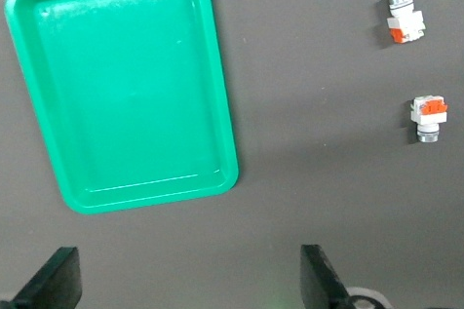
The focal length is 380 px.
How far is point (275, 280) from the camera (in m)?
0.638
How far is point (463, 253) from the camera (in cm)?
62.7
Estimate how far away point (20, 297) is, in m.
0.117
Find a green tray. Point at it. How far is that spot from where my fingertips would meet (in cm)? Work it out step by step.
Where the fingertips would meet: pixel (191, 270), depth ~ 16.4 cm
Green tray: pixel (116, 43), depth ~ 52.2 cm
Ahead = object depth - fingertip depth = 52.2 - 16.4 = 35.8 cm
Right of the fingertips ~ -12.6 cm
Down from the fingertips ~ -17.9 cm
Straight-line distance = sqrt(ahead**2 + right**2 + down**2) = sqrt(35.8**2 + (-12.6)**2 + (-17.9)**2) = 42.0 cm
